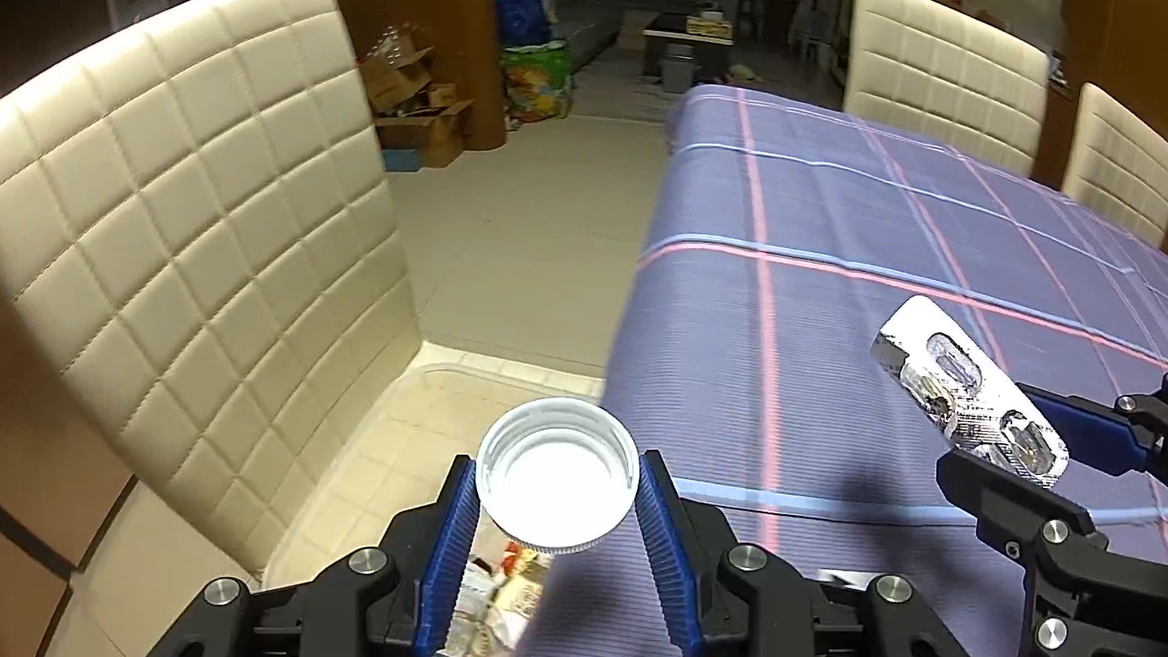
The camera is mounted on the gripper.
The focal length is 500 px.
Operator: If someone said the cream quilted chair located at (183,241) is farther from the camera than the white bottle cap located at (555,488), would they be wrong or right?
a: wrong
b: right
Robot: b
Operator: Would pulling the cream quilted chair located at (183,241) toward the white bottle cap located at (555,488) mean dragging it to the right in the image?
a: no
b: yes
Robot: b
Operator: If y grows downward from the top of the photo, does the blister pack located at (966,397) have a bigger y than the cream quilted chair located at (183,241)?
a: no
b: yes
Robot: b
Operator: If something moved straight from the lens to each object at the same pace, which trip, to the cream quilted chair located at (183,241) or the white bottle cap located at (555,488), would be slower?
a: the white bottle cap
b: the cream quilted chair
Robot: b
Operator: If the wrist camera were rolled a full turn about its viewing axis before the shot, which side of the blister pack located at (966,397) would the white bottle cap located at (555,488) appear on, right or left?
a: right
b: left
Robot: b
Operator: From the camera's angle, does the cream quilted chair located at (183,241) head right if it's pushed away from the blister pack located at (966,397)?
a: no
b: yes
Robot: a
